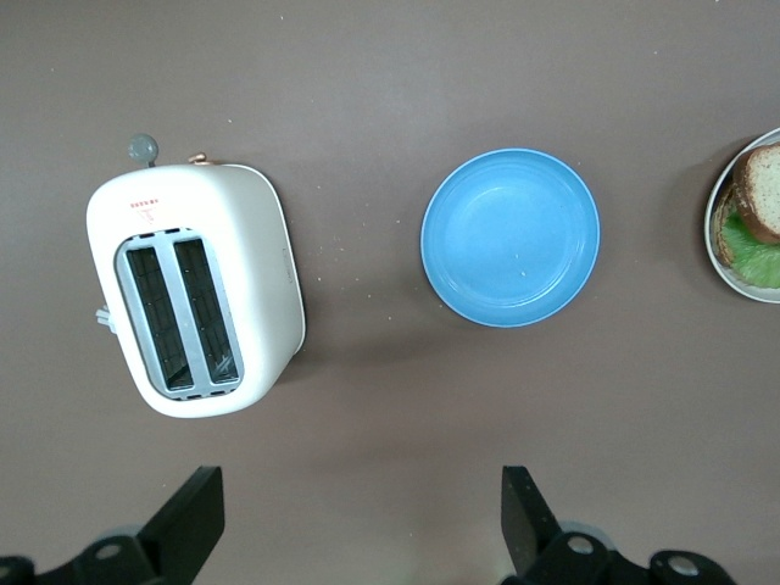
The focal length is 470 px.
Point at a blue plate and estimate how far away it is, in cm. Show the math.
Position in the image: (510, 224)
Endpoints: (422, 238), (599, 238)
Size in pixels = 599 - 422 = 177 px
Real size ≈ 19.7 cm
Depth = focal length · real size / size in pixels = 470 · 19.7 / 177 = 52.3 cm
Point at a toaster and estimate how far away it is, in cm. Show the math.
Position in the image: (190, 246)
Endpoints: (177, 165), (220, 413)
Size in pixels = √((220 - 177)² + (413 - 165)²) = 252 px
Real size ≈ 21.7 cm
Depth = focal length · real size / size in pixels = 470 · 21.7 / 252 = 40.5 cm
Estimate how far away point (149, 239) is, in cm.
38.9
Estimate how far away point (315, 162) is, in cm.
52.7
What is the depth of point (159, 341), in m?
0.43
